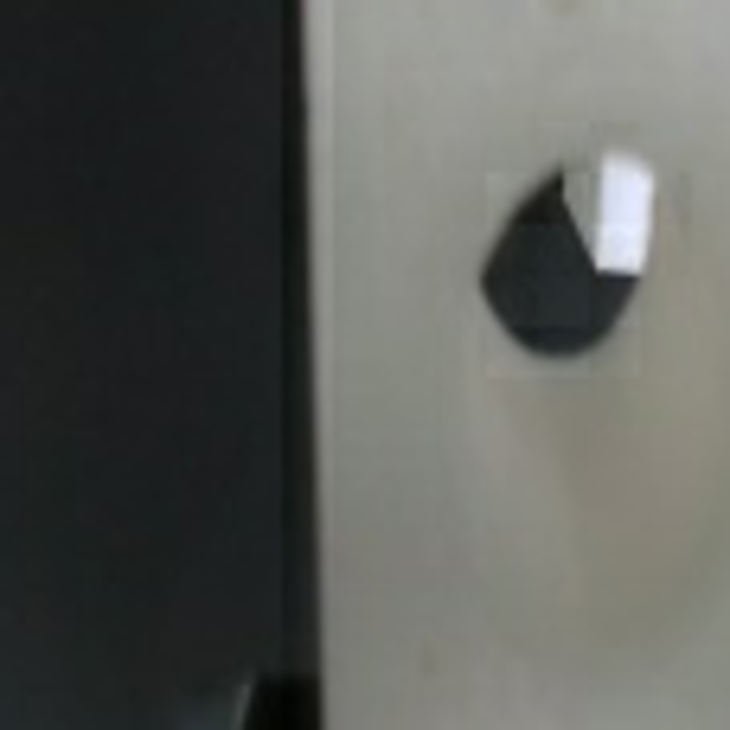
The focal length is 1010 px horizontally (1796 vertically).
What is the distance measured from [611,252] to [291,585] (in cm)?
8.1

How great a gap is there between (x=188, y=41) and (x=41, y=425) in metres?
0.053

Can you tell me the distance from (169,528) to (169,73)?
0.052m

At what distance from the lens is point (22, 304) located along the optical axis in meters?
0.207

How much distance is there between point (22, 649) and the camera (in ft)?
0.724

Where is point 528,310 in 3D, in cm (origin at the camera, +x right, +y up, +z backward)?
(3.3, 0.6, -20.2)

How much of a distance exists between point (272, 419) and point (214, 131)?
35 mm

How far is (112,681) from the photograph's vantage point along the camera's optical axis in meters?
0.221

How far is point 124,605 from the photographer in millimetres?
218

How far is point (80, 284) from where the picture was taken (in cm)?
20.6

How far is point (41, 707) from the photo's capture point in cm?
22.3

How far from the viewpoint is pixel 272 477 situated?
0.211 meters

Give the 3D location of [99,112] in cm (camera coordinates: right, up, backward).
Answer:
(-5.0, 2.7, -20.0)

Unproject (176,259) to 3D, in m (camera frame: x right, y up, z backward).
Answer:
(-0.037, 0.012, -0.204)

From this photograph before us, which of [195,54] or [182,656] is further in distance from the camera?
[182,656]

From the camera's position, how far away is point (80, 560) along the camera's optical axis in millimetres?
216

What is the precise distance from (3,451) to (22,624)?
0.021 m

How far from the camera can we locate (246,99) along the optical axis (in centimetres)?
19.8
